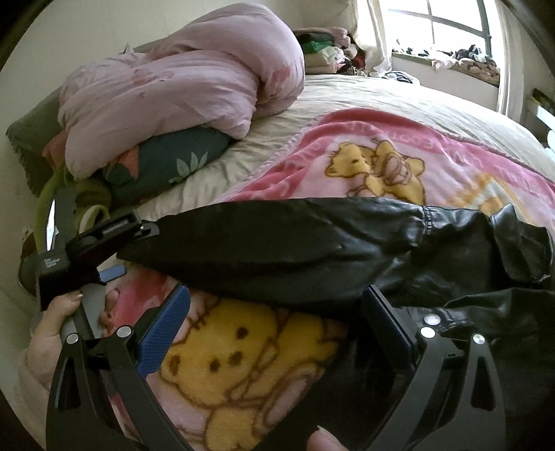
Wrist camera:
Prompt: For this image, determine the depth of the surface at (437, 245).
Response: 7.3in

Prompt: Camera-to-surface at (260, 214) range?
Response: 11.4in

Prompt: How far off is the surface at (184, 257) from the surface at (455, 245)?
Response: 13.5in

Prompt: Please estimate how far the surface at (134, 183) lies from the surface at (260, 214).
Response: 14.3in

